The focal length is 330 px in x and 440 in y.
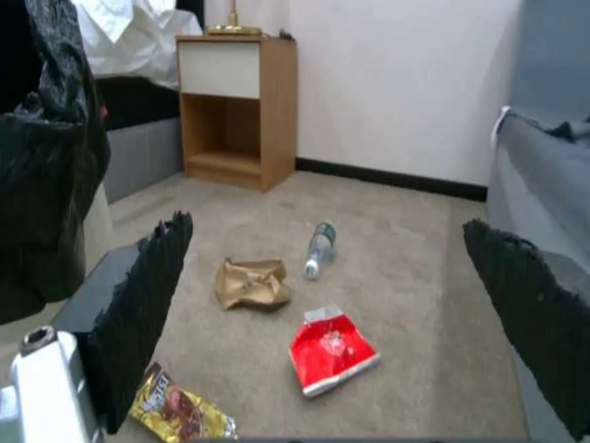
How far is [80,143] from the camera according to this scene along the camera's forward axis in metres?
0.262

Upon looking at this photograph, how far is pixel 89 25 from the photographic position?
101.3 centimetres

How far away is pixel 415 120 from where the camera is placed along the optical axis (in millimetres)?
1321

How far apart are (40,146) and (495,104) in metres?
1.353

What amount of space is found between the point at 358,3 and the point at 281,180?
623 mm

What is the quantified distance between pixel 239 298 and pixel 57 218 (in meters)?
0.464

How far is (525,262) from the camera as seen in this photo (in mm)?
89

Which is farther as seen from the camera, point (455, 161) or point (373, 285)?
point (455, 161)

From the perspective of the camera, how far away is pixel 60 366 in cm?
6.4

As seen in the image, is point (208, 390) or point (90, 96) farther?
point (208, 390)

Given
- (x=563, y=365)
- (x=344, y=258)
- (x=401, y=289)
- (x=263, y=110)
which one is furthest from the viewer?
(x=263, y=110)

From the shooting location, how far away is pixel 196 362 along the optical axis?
58.9cm

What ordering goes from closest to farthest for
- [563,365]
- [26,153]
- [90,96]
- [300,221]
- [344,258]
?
[563,365]
[26,153]
[90,96]
[344,258]
[300,221]

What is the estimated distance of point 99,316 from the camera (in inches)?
2.95

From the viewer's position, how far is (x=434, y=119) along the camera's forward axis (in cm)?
129.0

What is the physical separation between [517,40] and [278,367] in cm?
107.3

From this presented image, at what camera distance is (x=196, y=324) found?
0.672m

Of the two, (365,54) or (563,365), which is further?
(365,54)

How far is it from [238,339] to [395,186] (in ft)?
3.240

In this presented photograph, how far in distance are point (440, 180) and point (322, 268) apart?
740mm

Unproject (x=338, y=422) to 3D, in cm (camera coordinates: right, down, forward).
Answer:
(6.6, 23.2, 49.8)

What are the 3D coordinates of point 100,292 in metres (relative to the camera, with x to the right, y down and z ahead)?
(-0.048, 0.013, 0.081)

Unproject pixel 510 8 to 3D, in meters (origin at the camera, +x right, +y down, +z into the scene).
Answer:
(0.738, -0.546, 1.108)
